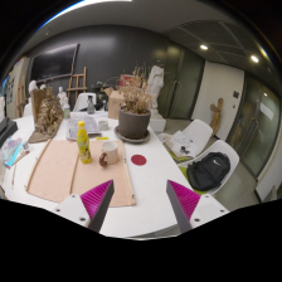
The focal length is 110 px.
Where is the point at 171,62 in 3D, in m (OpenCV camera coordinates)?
(0.920, -2.349, 2.585)

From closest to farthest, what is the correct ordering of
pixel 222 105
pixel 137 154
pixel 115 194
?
pixel 115 194 < pixel 137 154 < pixel 222 105

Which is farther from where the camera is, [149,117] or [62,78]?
[62,78]

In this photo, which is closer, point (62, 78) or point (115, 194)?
point (115, 194)

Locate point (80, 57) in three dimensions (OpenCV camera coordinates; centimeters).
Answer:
(-139.2, -193.3, 166.4)

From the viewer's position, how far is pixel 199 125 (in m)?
1.36

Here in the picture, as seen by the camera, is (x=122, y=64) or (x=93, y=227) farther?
(x=122, y=64)

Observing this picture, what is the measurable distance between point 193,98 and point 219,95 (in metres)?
1.10

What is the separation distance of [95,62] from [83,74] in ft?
1.30

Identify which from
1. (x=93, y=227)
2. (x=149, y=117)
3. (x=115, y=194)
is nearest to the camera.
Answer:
(x=93, y=227)

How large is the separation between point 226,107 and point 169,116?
205.4 cm

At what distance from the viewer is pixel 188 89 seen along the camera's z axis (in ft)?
10.85

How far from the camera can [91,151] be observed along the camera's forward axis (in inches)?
24.03

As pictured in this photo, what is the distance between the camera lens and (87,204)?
0.283 feet

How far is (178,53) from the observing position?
2435 mm

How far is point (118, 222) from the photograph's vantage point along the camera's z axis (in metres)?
0.31

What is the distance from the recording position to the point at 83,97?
5.619 feet

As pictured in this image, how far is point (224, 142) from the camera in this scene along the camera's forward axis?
908mm

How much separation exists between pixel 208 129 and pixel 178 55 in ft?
9.16

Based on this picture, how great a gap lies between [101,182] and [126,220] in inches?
8.32

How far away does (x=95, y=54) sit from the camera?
1.76 m

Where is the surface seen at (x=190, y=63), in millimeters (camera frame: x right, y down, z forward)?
(1671, -2598, 2730)

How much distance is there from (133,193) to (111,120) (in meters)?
0.78
